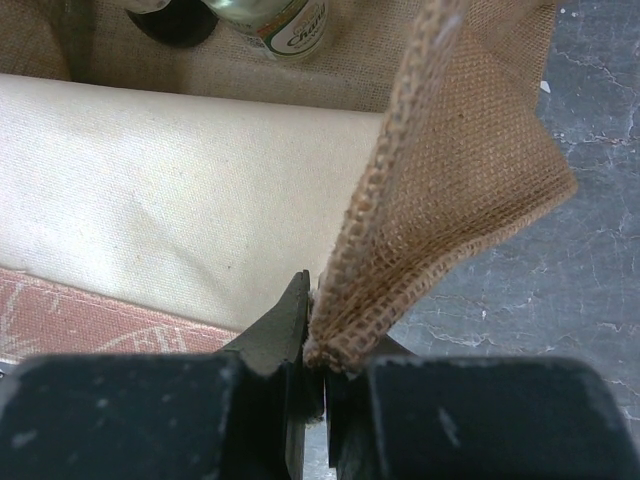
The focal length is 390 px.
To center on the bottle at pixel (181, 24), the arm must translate left.
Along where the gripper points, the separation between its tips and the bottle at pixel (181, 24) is 0.188 m.
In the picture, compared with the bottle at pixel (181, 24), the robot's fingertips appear lower.
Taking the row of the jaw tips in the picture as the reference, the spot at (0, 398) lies below it.
